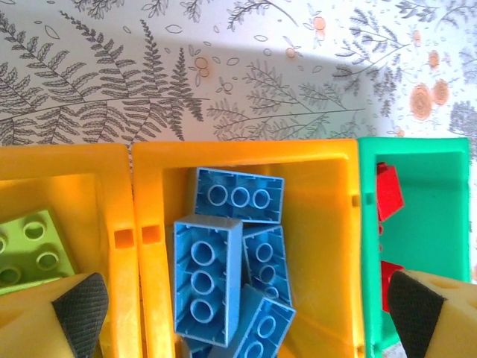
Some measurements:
<question>Specify the displacement of the fingertips to the orange bin near (63,161), resolved along the gripper's left-right, up-down and forward-back axes.
Options: left by 6.1 centimeters, down by 3.5 centimeters and forward by 2.0 centimeters | right by 6.1 centimeters, down by 3.5 centimeters and forward by 2.0 centimeters | left by 6.1 centimeters, up by 3.5 centimeters and forward by 2.0 centimeters | right by 6.1 centimeters, up by 3.5 centimeters and forward by 2.0 centimeters</question>
<answer>left by 6.1 centimeters, up by 3.5 centimeters and forward by 2.0 centimeters</answer>
<question>What is the current distance between the fingertips and the green bin near (417,145)?
Options: 15.7 centimeters | 6.2 centimeters | 24.9 centimeters | 9.9 centimeters</question>
<answer>15.7 centimeters</answer>
<question>Does the lime legos near (30,250) lie left or right of the jaws?
Options: right | left</question>
<answer>left</answer>
<question>How much distance separates the camera from the red bricks near (388,189)?
Options: 24.2 centimeters | 50.4 centimeters</question>
<answer>24.2 centimeters</answer>
<question>The gripper must shift which way to line up with the blue bricks near (209,280), left or right?
Options: left | right</question>
<answer>left</answer>
<question>What's the lateral misalignment of the red bricks near (388,189) relative to the jaws?
Options: left by 12.1 centimeters | right by 12.1 centimeters</question>
<answer>right by 12.1 centimeters</answer>
